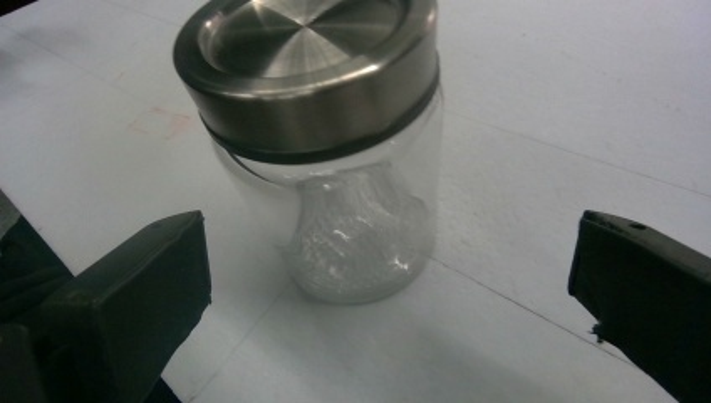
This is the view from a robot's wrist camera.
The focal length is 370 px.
**Question:** Where along the depth axis is pixel (280, 247), counting from the camera, in cm? Round it.
**Answer:** 18 centimetres

**Question:** How much distance separates the camera from pixel (51, 99), in cm? Round it.
**Answer:** 31 centimetres

**Question:** How far away from the viewer does pixel (193, 163) sit, in cm? Round it.
**Answer:** 23 centimetres

**Question:** How long would a straight line from pixel (346, 289) to pixel (280, 247) be, in cm? Round it.
**Answer:** 4 centimetres

**Question:** Need the camera-distance difference: pixel (346, 289) minus pixel (401, 368). Measure in cm. Round it.
**Answer:** 2 centimetres

**Question:** So how far away from us is pixel (654, 296) in this picture, in cm? Round it.
**Answer:** 7 centimetres

**Question:** Please tell me the depth of pixel (42, 200) as seen from the camera. Measure in cm. Round it.
**Answer:** 23 centimetres

